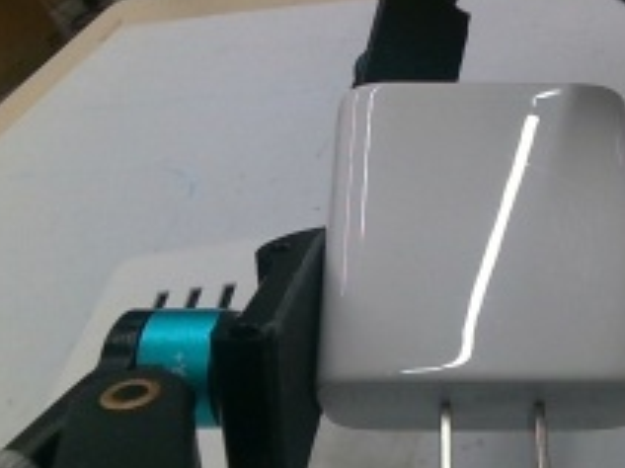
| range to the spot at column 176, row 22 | 55.7 centimeters |
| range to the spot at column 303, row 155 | 35.2 centimeters |
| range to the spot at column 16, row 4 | 250.7 centimeters |
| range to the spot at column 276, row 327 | 6.5 centimeters |
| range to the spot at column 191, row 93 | 45.1 centimeters |
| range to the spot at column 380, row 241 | 7.9 centimeters |
